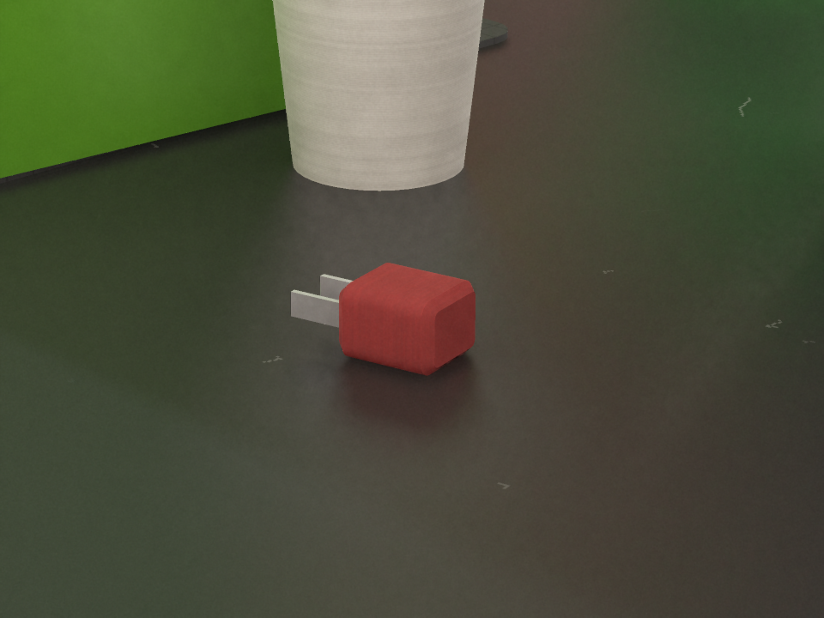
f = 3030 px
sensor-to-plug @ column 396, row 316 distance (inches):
27.8
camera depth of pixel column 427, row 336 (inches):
27.7
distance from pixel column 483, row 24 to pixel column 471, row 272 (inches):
8.7
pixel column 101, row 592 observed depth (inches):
23.8
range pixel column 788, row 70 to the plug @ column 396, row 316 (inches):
10.8
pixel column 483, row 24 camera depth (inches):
38.5
